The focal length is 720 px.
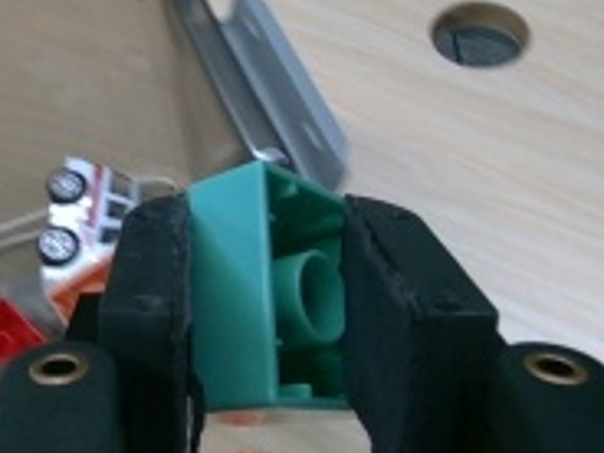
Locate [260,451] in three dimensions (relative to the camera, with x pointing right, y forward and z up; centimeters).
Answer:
(-1.7, 27.9, -8.7)

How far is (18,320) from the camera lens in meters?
0.284

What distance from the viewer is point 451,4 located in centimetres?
39.9

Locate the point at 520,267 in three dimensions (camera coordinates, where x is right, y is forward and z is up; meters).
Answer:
(0.090, 0.315, -0.017)

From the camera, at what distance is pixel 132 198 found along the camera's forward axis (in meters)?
0.300

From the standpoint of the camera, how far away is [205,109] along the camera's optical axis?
0.242 metres

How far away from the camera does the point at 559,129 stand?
1.153ft

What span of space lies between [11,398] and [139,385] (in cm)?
1.5

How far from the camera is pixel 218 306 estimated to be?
95 mm

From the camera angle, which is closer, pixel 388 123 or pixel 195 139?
pixel 195 139

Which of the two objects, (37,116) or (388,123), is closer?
(37,116)

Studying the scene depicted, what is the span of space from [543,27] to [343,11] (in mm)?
104

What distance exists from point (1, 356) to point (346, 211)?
0.722 ft

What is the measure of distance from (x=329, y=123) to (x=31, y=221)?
185mm

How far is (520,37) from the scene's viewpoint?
1.288 ft

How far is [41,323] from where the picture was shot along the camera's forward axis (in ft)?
1.008

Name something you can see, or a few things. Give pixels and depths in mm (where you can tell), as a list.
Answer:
- small toy car (90, 208): 288 mm
- teal brick (277, 290)

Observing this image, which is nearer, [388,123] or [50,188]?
[50,188]
